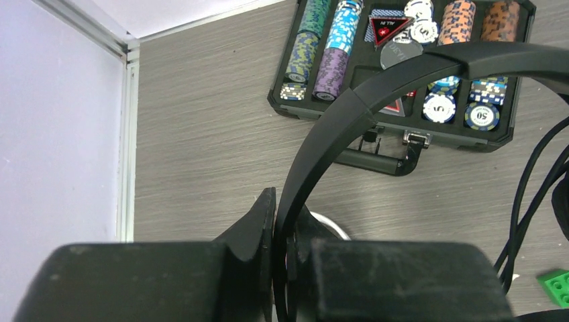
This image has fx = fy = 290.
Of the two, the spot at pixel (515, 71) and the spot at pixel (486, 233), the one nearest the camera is the spot at pixel (515, 71).
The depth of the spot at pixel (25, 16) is 0.480 m.
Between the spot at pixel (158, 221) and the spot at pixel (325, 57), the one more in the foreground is the spot at pixel (325, 57).
